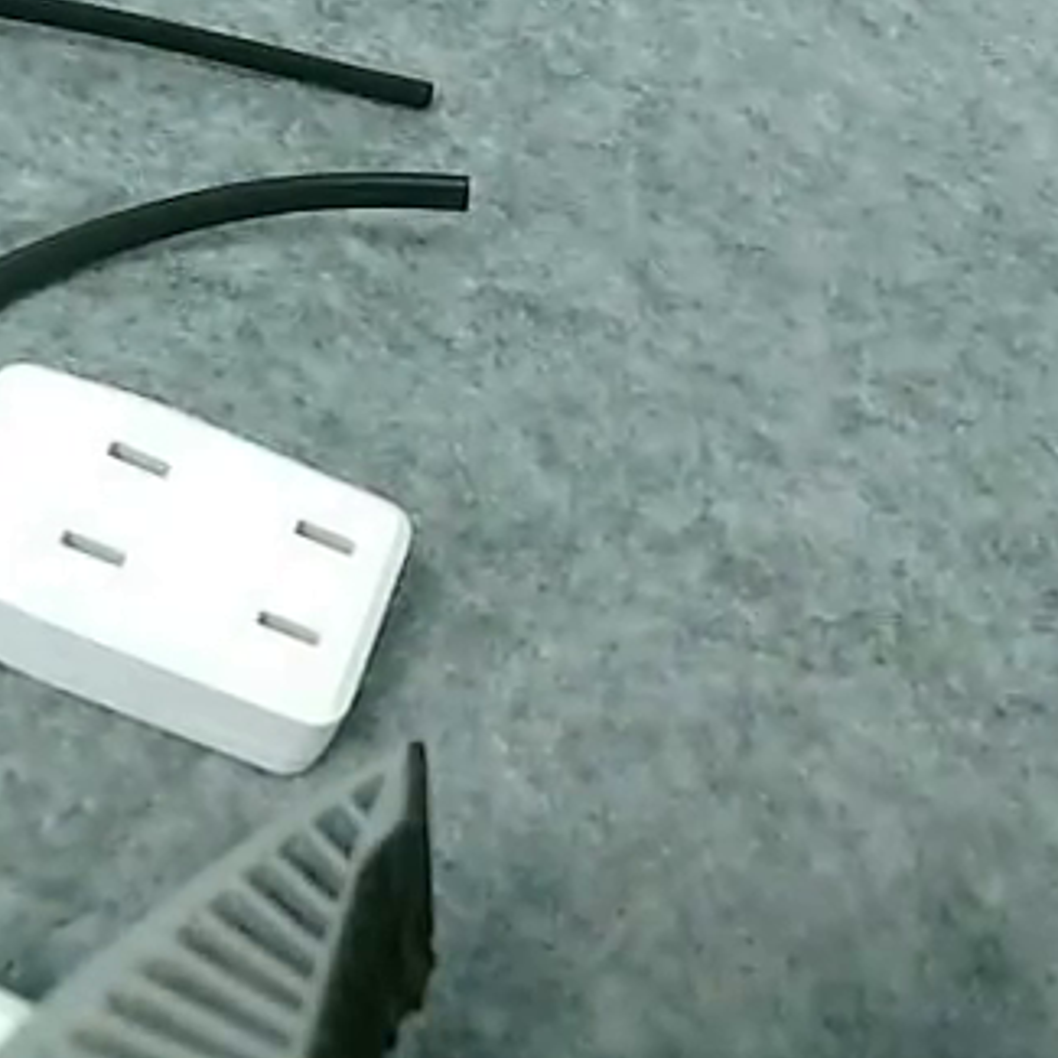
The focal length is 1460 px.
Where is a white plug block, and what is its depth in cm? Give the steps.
Position in the image: (128, 551)
Endpoints: (68, 691), (178, 413)
Apparent size = sqrt((178 - 68)^2 + (691 - 413)^2) = 299 px
Real size: about 3.3 cm
Depth = focal length * real size / apparent size = 1460 * 3.3 / 299 = 16.1 cm
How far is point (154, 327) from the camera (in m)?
0.193
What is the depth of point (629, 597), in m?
0.198
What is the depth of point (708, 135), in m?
0.250
